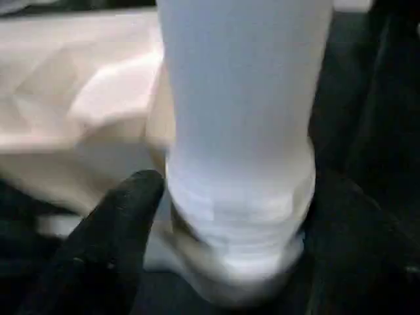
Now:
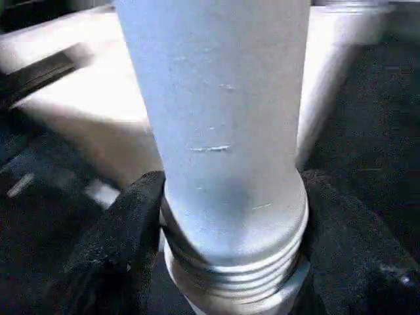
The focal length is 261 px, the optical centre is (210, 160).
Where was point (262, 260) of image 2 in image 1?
moved
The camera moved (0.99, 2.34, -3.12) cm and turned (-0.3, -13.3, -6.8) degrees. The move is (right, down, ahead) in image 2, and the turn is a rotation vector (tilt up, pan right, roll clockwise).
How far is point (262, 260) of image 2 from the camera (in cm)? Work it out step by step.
Same point in image 1: it moved, so can't triangulate
Depth by eye ≈ 7.6 cm
